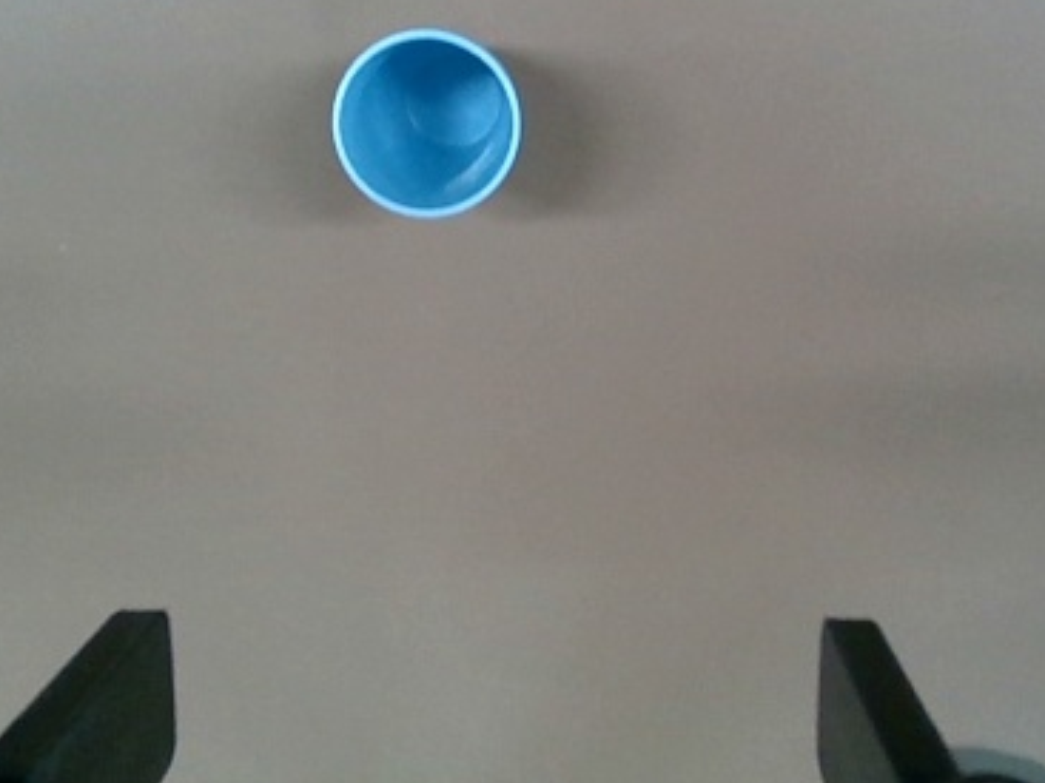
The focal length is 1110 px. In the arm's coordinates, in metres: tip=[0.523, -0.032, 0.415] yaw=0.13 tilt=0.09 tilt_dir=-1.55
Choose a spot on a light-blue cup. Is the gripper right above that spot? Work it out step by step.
Light-blue cup: at (431, 106)
Where the gripper would land: (558, 190)
Offset right in the image ~ -0.064 m
Offset up in the image ~ 0.045 m
Image right, in the arm's axes = (cos(yaw), sin(yaw)) = (cos(0.13), sin(0.13)) = (0.992, 0.130)
Image up, in the arm's axes = (-sin(yaw), cos(yaw)) = (-0.130, 0.992)
Move = offset right * image right + offset up * image up = -0.064 * (0.992, 0.130) + 0.045 * (-0.130, 0.992) = (-0.069, 0.036) m
Target = tip + move = (0.523, -0.032) + (-0.069, 0.036) = (0.454, 0.004) m
Length of the move = sqrt((-0.069)**2 + 0.036**2) = 0.078 m
Lined up (within 0.02 m)? 0.078 >= 0.02, so no
